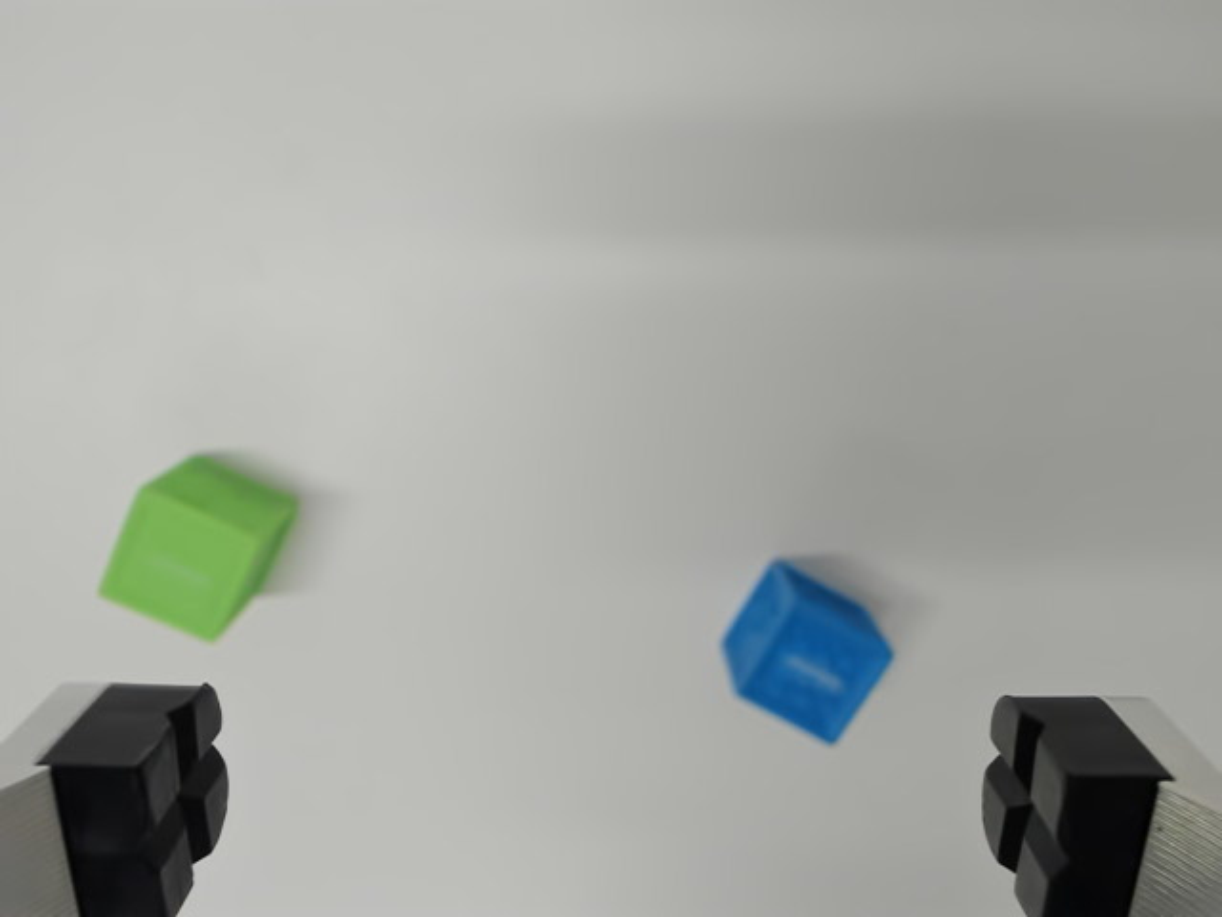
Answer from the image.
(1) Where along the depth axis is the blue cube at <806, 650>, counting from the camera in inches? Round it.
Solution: 17 inches or so.
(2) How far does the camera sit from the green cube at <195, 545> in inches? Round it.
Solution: Depth: 16 inches.
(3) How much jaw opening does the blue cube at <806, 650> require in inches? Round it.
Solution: I'd estimate 3 inches.
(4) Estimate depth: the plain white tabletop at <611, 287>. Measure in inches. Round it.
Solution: Somewhere near 17 inches.
